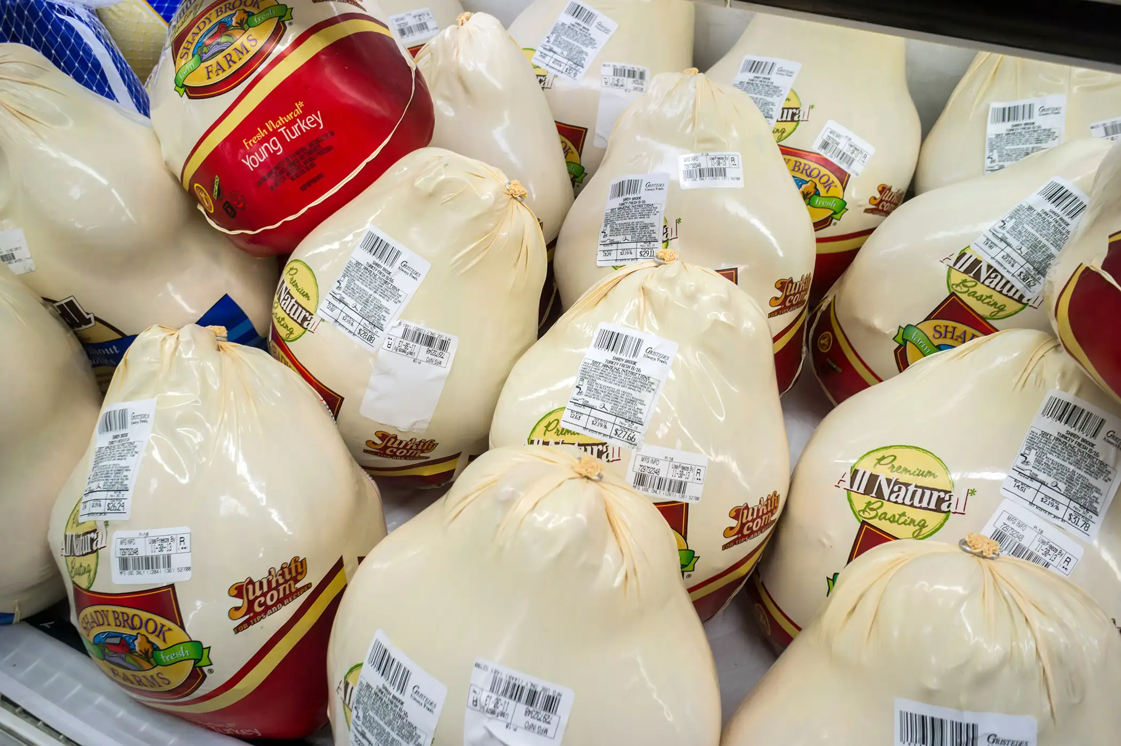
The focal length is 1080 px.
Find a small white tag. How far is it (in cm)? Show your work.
Location: (619, 385)
Edge pixels: (594, 435), (645, 332)
Size in pixels = sqrt((645 - 594)^2 + (435 - 332)^2) = 115 px
Actual size: about 9.4 cm
Depth = focal length * actual size / size in pixels = 1080 * 9.4 / 115 = 88.3 cm
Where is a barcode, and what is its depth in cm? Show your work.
Location: (525, 692)
Edge pixels: (491, 680), (559, 705)
Size in pixels = sqrt((559 - 491)^2 + (705 - 680)^2) = 72 px
Actual size: about 4.8 cm
Depth = focal length * actual size / size in pixels = 1080 * 4.8 / 72 = 72.0 cm
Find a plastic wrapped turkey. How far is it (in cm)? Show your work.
Location: (214, 533)
Edge pixels: (194, 325), (231, 731)
Size in pixels = sqrt((231 - 194)^2 + (731 - 325)^2) = 408 px
Actual size: about 32.3 cm
Depth = focal length * actual size / size in pixels = 1080 * 32.3 / 408 = 85.5 cm
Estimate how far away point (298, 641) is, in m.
0.878
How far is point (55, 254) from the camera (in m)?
1.006
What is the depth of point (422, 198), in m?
0.963
